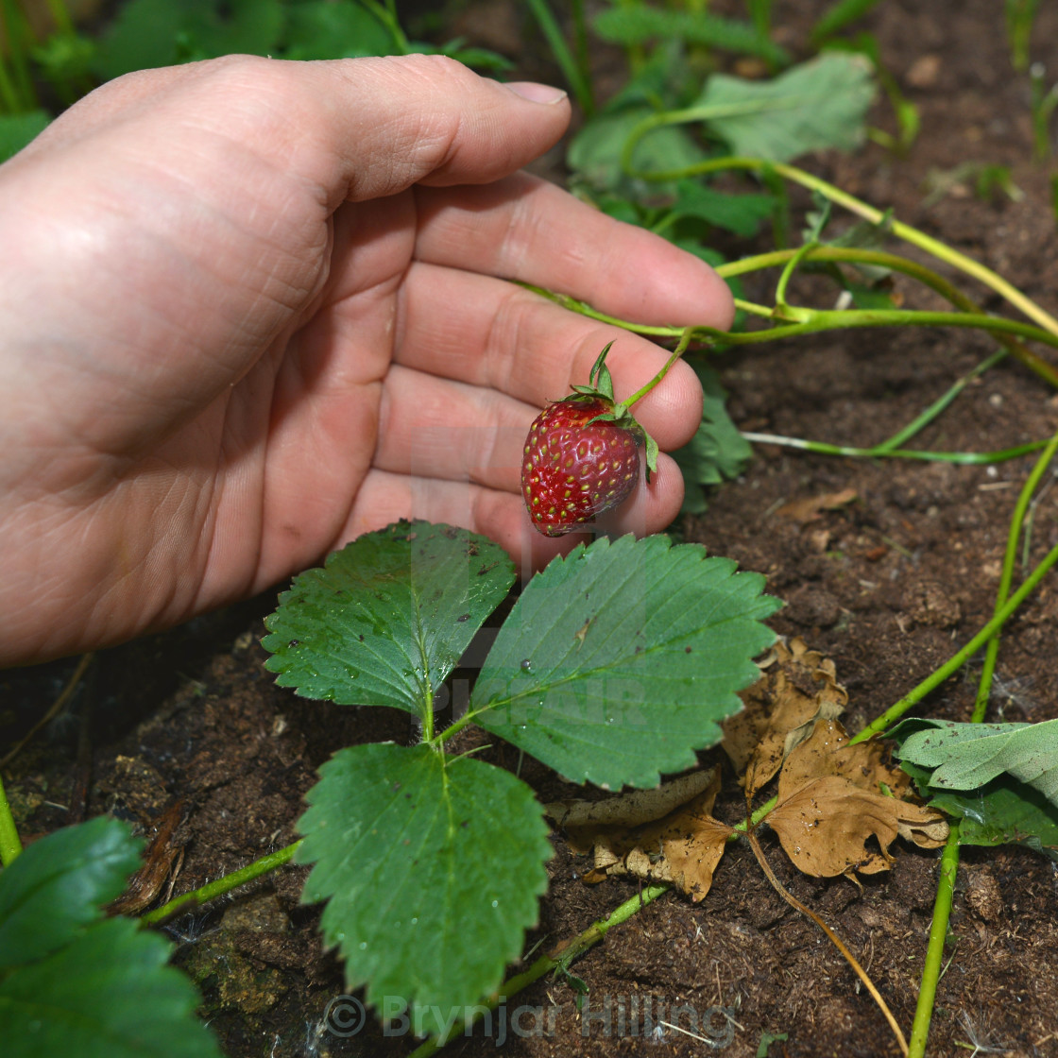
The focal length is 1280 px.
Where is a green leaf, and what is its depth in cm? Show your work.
Position in the image: (623, 659)
Edges: (484, 727), (763, 585)
Span in the image = sqrt((763 - 484)^2 + (727 - 585)^2) = 313 px
True span: about 5.9 cm
Distance from the camera = focal length * true span / span in the image = 1280 * 5.9 / 313 = 24.1 cm
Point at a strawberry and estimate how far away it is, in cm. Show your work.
Position in the image: (583, 457)
Edges: (547, 536), (610, 343)
Span in the image = sqrt((610 - 547)^2 + (536 - 343)^2) = 203 px
True span: about 4.1 cm
Distance from the camera = focal length * true span / span in the image = 1280 * 4.1 / 203 = 25.9 cm
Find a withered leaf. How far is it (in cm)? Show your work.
Position in the image: (845, 807)
Edges: (780, 775), (941, 844)
Span in the image = sqrt((941 - 780)^2 + (844 - 775)^2) = 175 px
True span: about 3.5 cm
Distance from the camera = focal length * true span / span in the image = 1280 * 3.5 / 175 = 25.6 cm
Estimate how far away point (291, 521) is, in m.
0.298
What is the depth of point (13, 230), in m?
0.234
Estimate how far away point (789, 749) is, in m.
0.261
